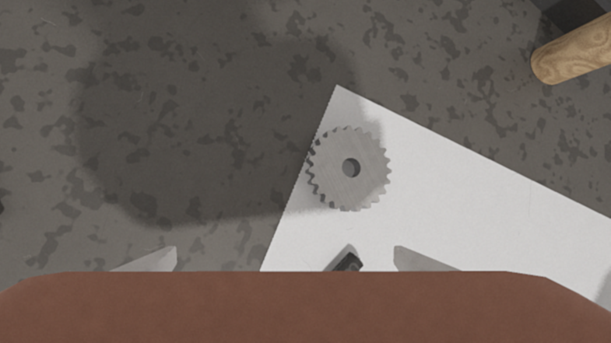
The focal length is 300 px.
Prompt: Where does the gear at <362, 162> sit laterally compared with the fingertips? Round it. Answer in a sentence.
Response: Laterally, the gear at <362, 162> lies away from the gripper tips by 0.05 m to the right.

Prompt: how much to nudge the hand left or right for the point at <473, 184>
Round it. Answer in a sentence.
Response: The left/right gap between the gripper fingers and the point at <473, 184> measures 0.12 m to the right.

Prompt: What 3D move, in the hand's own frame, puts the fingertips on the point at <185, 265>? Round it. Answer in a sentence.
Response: In the end effector's own frame, reaching the point at <185, 265> takes a move of 0.05 m to the left, 0.02 m down and 0.03 m forward.

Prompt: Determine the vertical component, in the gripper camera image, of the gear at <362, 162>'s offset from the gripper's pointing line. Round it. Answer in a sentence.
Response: The TCP, moving up or down in the tool frame to center on the gear at <362, 162>, needs to go 0.03 m up.

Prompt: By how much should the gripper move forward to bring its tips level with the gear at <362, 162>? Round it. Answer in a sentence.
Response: Looking down the gripper's axis, the fingertips are behind the gear at <362, 162> by 0.05 m.

